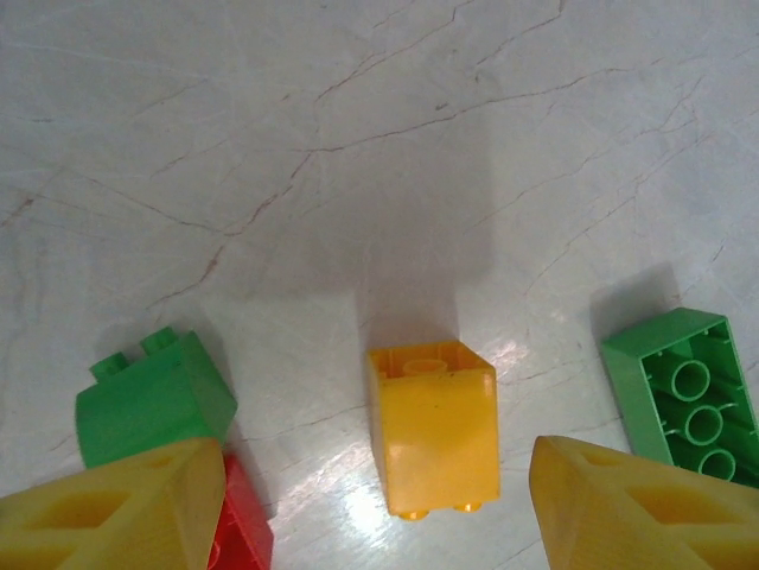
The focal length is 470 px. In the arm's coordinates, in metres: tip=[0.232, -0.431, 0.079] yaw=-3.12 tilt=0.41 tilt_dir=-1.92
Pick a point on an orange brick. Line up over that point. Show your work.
Orange brick: at (434, 429)
Where the gripper would land: (347, 382)
Error right in the image: about 0.020 m
Error up in the image: about -0.004 m
Image right, in the arm's axes = (cos(yaw), sin(yaw)) = (cos(-3.12), sin(-3.12)) = (-1.000, -0.022)
Image up, in the arm's axes = (-sin(yaw), cos(yaw)) = (0.022, -1.000)
Move = error right * image right + error up * image up = 0.020 * (-1.000, -0.022) + (-0.004) * (0.022, -1.000) = (-0.020, 0.004) m
Goal = tip + move = (0.232, -0.431) + (-0.020, 0.004) = (0.212, -0.427) m
Distance to move = sqrt((-0.020)^2 + 0.004^2) = 0.02040 m
Lined up to begin with (within 0.02 m)? 0.02040 >= 0.02, so no
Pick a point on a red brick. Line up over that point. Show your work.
Red brick: at (242, 538)
Where the gripper would land: (347, 382)
Error right in the image: about -0.032 m
Error up in the image: about -0.038 m
Image right, in the arm's axes = (cos(yaw), sin(yaw)) = (cos(-3.12), sin(-3.12)) = (-1.000, -0.022)
Image up, in the arm's axes = (-sin(yaw), cos(yaw)) = (0.022, -1.000)
Move = error right * image right + error up * image up = -0.032 * (-1.000, -0.022) + (-0.038) * (0.022, -1.000) = (0.031, 0.039) m
Goal = tip + move = (0.232, -0.431) + (0.031, 0.039) = (0.263, -0.392) m
Distance to move = sqrt(0.031^2 + 0.039^2) = 0.050 m
Lined up to begin with (within 0.02 m)? 0.050 >= 0.02, so no
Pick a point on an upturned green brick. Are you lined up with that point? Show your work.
Upturned green brick: at (681, 392)
Where the gripper would land: (347, 382)
Error right in the image: about 0.104 m
Error up in the image: about -0.002 m
Image right, in the arm's axes = (cos(yaw), sin(yaw)) = (cos(-3.12), sin(-3.12)) = (-1.000, -0.022)
Image up, in the arm's axes = (-sin(yaw), cos(yaw)) = (0.022, -1.000)
Move = error right * image right + error up * image up = 0.104 * (-1.000, -0.022) + (-0.002) * (0.022, -1.000) = (-0.104, 0.000) m
Goal = tip + move = (0.232, -0.431) + (-0.104, 0.000) = (0.128, -0.431) m
Distance to move = sqrt((-0.104)^2 + 0.000^2) = 0.104 m
Lined up (within 0.02 m)? 0.104 >= 0.02, so no
